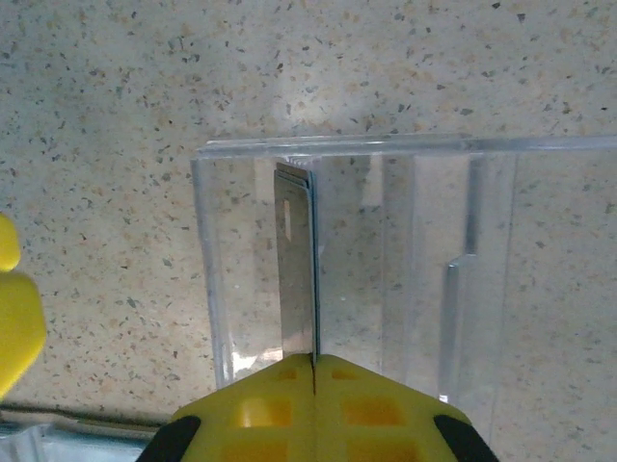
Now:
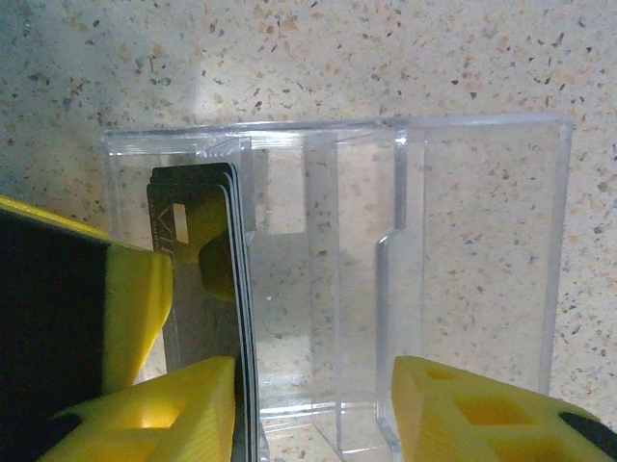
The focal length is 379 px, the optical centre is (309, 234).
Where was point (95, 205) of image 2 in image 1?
[150, 179]
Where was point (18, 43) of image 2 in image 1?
[79, 44]
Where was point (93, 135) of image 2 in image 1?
[141, 117]
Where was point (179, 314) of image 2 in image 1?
moved
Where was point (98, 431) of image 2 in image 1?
on the gripper
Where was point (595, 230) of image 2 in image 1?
out of view
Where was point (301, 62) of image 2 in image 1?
[318, 16]
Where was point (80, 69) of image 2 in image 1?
[126, 59]
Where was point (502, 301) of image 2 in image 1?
[574, 261]
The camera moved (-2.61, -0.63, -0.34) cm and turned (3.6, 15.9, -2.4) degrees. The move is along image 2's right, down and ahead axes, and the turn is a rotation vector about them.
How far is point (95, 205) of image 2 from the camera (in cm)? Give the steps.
In image 1: (150, 179)
Lens distortion: small
Without the rotation = (150, 179) rotated by (-3.6, -15.9, 2.4) degrees = (11, 185)
Disparity in x = 11 - 95 = -84 px
Pixels from centre = 11 - 309 = -298 px
Depth = (focal length · move right - pixels from centre · move ahead) / disparity = (379 · (-2.61) - (-298) · (-0.34)) / (-84) = (-989.19 - 101.32) / (-84) = -1090.51 / (-84) = 13.0 cm
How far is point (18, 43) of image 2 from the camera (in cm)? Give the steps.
In image 1: (79, 44)
Lens distortion: small
Without the rotation = (79, 44) rotated by (-3.6, -15.9, 2.4) degrees = (-76, 17)
Disparity in x = -76 - 18 = -94 px
Pixels from centre = -76 - 309 = -385 px
Depth = (focal length · move right - pixels from centre · move ahead) / disparity = (379 · (-2.61) - (-385) · (-0.34)) / (-94) = (-989.19 - 130.9) / (-94) = -1120.09 / (-94) = 11.9 cm
